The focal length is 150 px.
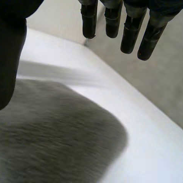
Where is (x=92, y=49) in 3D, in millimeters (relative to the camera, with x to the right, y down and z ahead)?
(5, -261, 929)

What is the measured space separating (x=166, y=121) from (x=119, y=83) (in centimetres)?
23.6

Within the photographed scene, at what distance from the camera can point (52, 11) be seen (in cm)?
70.3

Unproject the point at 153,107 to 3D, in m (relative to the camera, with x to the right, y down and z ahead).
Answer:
(0.262, 0.067, 0.648)

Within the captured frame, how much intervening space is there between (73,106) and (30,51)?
272mm

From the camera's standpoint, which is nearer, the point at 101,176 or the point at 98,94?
the point at 101,176

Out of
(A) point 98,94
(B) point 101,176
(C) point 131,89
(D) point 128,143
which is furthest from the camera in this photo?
(C) point 131,89

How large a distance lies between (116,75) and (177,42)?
0.287 metres

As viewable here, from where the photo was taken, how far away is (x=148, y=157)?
0.339 m

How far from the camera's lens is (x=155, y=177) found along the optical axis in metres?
0.296

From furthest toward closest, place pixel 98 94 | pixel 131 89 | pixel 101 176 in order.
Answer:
pixel 131 89, pixel 98 94, pixel 101 176

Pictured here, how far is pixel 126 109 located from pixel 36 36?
49.0 centimetres

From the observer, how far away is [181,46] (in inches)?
24.11

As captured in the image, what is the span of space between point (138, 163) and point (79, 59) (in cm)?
48.5

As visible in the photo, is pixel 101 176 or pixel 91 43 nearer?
pixel 101 176

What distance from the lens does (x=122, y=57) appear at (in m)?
0.788

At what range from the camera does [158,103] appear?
2.193ft

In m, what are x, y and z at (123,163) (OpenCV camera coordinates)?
(0.061, 0.134, 0.284)

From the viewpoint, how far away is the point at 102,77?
2.048ft

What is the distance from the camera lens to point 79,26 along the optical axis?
85.0 centimetres

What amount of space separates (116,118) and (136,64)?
16.42 inches

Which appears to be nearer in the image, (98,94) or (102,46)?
(98,94)

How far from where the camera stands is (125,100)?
554 mm
